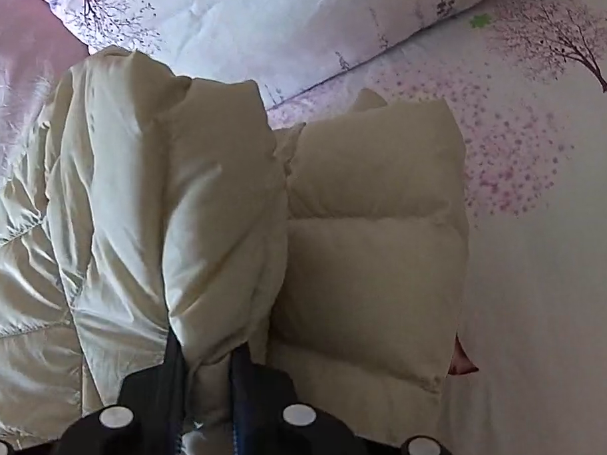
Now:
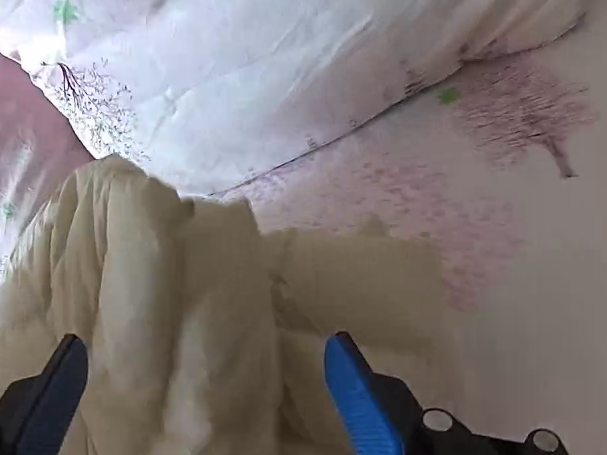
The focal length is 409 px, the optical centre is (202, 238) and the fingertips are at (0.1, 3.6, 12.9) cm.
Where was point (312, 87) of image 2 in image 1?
out of view
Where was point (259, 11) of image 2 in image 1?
out of view
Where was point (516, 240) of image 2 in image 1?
[560, 146]
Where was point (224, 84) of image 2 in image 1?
out of view
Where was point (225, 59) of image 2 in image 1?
out of view
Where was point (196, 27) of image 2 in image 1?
out of view
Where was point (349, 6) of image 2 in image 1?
out of view
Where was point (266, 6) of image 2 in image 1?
out of view
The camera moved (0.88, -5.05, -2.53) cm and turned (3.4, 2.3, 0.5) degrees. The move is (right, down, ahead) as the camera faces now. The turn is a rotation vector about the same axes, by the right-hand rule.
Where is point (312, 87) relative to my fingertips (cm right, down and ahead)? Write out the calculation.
Same point in image 1: out of view, so can't triangulate
Depth ~ 31.7 cm
Right of the camera ~ 9.2 cm
Down from the camera ~ -12.6 cm
Offset = (right, down, depth) - fingertips = (9.2, -12.6, 31.7) - (0.1, 3.6, 12.9) = (9.1, -16.2, 18.8) cm
Between the fingers? no
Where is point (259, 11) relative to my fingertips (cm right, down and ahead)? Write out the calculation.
Same point in image 1: out of view, so can't triangulate
Depth ~ 26.9 cm
Right of the camera ~ 4.3 cm
Down from the camera ~ -16.9 cm
Offset = (right, down, depth) - fingertips = (4.3, -16.9, 26.9) - (0.1, 3.6, 12.9) = (4.2, -20.5, 14.0) cm
Between the fingers? no
